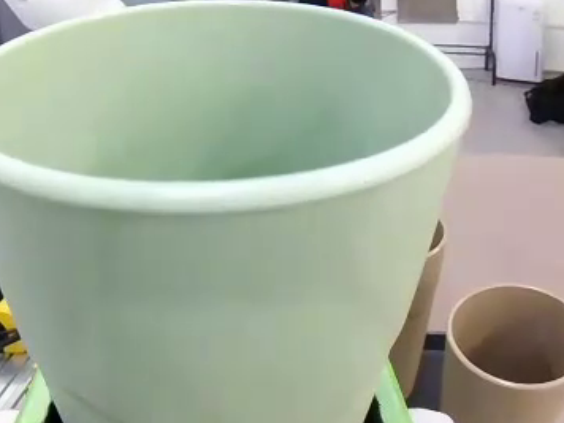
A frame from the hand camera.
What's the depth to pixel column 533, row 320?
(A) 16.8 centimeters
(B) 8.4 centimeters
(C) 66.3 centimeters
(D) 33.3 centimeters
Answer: (D)
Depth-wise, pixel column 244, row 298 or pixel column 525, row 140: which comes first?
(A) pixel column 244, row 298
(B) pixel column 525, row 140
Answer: (A)
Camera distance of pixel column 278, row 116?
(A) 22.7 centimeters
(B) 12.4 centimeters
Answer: (B)
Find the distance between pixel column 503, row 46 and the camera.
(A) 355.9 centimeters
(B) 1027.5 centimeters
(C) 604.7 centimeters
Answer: (A)
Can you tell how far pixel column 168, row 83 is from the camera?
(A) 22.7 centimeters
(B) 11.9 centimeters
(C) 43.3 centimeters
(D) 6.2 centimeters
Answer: (B)
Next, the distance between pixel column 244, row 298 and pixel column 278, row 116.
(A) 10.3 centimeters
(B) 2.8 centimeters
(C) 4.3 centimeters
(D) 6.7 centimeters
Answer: (D)
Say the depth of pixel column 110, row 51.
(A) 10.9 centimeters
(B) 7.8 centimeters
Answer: (A)
